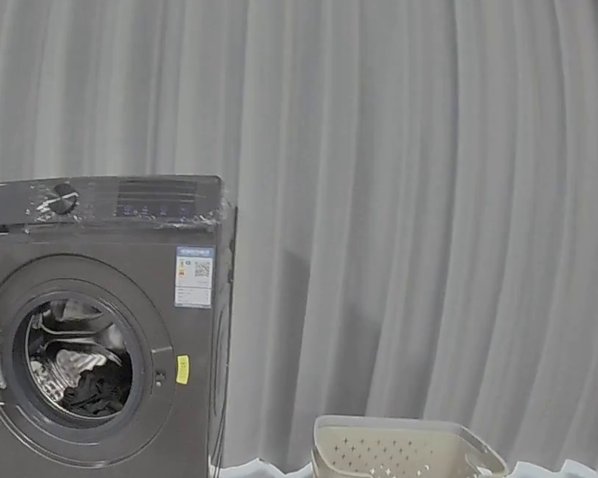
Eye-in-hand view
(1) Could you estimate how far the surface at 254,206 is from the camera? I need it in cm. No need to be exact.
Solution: 111 cm
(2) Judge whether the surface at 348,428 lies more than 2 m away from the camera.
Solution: Nope
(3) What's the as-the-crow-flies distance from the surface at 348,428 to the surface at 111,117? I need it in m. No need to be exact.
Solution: 1.10 m
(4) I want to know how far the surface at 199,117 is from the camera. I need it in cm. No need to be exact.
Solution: 113 cm
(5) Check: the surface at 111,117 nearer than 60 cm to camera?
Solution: Nope
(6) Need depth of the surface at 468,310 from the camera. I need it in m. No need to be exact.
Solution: 1.15 m
